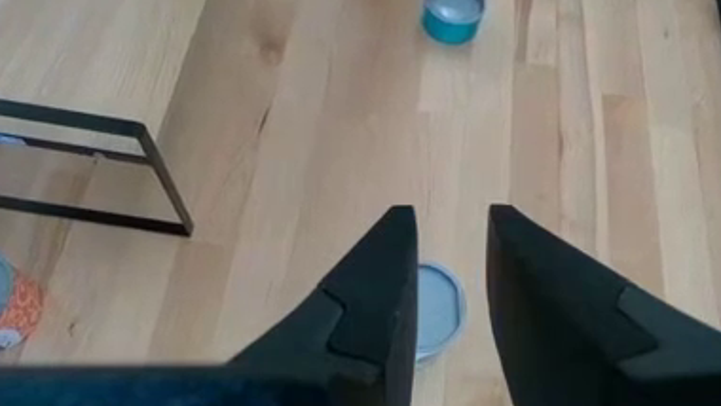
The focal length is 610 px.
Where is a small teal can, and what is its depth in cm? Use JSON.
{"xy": [454, 2], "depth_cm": 64.5}
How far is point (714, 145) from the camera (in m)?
0.619
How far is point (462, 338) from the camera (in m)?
0.504
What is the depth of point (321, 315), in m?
0.065
